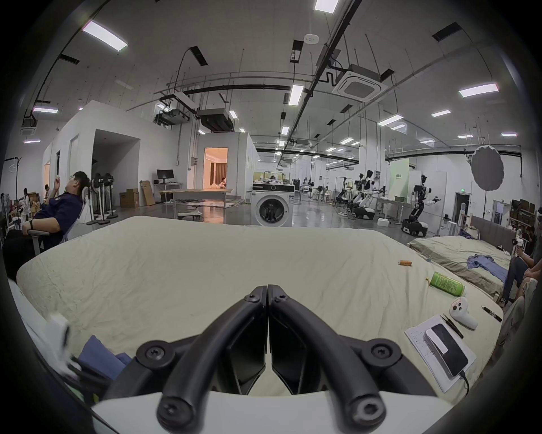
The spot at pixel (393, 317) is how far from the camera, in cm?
About 27.7 cm from the camera.
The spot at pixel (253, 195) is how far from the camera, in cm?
About 213.0 cm from the camera.
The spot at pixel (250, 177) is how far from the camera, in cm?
About 750.9 cm from the camera.
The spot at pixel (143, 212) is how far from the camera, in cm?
About 350.2 cm from the camera.
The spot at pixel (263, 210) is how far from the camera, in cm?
About 225.0 cm from the camera.
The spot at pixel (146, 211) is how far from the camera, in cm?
About 372.9 cm from the camera.
